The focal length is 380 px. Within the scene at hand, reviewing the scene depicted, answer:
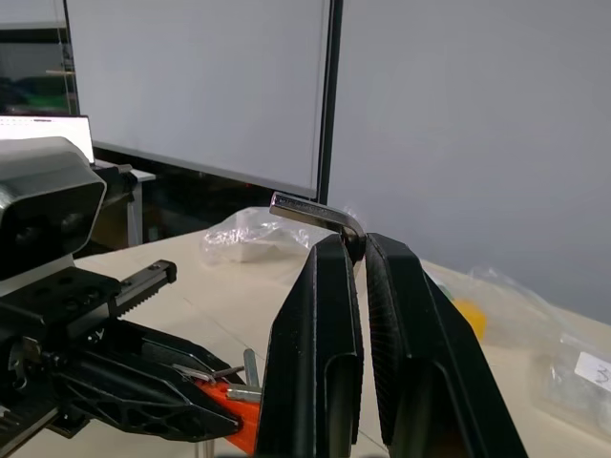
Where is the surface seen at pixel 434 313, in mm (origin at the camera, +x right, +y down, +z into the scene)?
(23, 15, 65)

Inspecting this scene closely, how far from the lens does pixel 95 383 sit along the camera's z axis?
0.128 meters

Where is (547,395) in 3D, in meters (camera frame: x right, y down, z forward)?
(0.243, 0.164, 0.368)

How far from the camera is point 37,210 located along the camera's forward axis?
125 mm

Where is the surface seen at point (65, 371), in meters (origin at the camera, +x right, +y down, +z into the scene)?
(-0.082, 0.050, 0.131)

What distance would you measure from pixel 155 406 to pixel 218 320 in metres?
0.347

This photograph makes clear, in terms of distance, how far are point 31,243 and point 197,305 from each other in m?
0.371

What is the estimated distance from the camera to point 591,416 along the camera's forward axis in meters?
0.348

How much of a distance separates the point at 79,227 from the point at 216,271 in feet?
1.459

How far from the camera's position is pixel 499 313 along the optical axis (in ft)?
1.605

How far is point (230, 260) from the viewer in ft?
2.033

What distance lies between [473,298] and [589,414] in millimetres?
188

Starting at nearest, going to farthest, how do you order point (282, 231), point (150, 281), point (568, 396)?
point (150, 281) < point (568, 396) < point (282, 231)

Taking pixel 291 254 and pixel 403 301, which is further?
pixel 291 254

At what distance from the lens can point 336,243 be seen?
0.087 metres

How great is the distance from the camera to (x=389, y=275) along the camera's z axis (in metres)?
0.072

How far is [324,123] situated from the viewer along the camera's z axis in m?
0.916

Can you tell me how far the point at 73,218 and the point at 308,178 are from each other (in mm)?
845

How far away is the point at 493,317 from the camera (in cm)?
48.2

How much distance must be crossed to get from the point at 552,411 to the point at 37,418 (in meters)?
0.409

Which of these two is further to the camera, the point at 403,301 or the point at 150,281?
the point at 150,281

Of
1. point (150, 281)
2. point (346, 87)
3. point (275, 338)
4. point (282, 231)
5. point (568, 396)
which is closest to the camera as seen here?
point (275, 338)

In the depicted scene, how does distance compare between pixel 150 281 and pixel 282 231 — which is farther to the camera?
pixel 282 231
